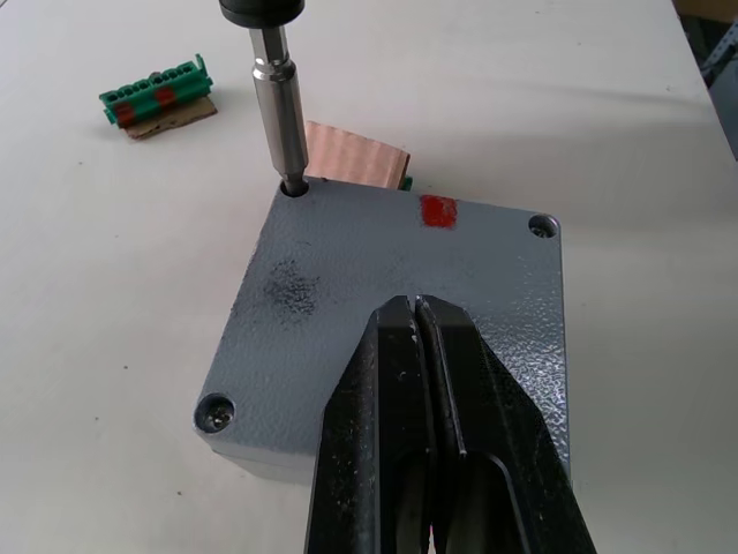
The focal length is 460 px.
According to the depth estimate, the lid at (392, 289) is 10.6 cm from the camera.
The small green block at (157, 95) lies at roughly 20.4 cm from the camera.
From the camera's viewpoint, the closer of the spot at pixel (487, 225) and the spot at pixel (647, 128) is the spot at pixel (487, 225).
